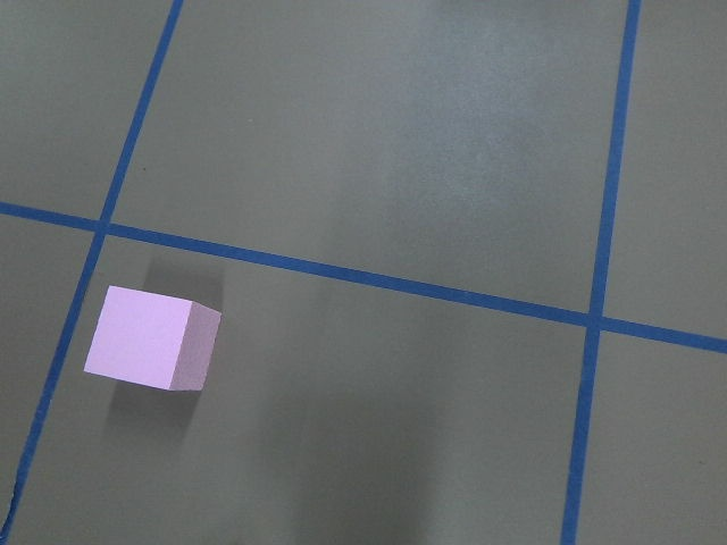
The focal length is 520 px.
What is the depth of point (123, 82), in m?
0.470
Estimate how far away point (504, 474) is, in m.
0.371
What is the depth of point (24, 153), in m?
0.463
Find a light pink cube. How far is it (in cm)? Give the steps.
Location: (148, 337)
Edges: (97, 326), (212, 355)
Size in the image = √((212 - 97)² + (355 - 326)²) = 119 px
Physical size ≈ 8.3 cm
Depth = focal length · physical size / size in the image = 520 · 8.3 / 119 = 36.3 cm
